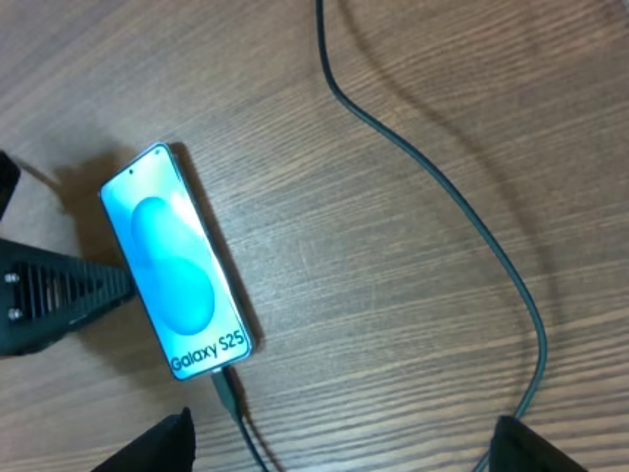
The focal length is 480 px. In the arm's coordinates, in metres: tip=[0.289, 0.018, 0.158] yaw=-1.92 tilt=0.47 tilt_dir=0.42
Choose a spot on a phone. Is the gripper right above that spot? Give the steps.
Phone: pixel (152, 211)
Going straight down, the gripper lands at: (449, 301)
Offset right in the image ≈ -0.190 m
Offset up in the image ≈ 0.048 m
Image right, in the arm's axes = (cos(yaw), sin(yaw)) = (cos(-1.92), sin(-1.92)) = (-0.342, -0.940)
Image up, in the arm's axes = (-sin(yaw), cos(yaw)) = (0.940, -0.342)
Move = offset right × image right + offset up × image up = -0.190 × (-0.342, -0.940) + 0.048 × (0.940, -0.342) = (0.110, 0.162) m
New position = tip + move = (0.289, 0.018) + (0.110, 0.162) = (0.399, 0.180) m
Length of the move = √(0.110² + 0.162²) = 0.196 m
Lined up (within 0.02 m)? 0.196 ≥ 0.02, so no
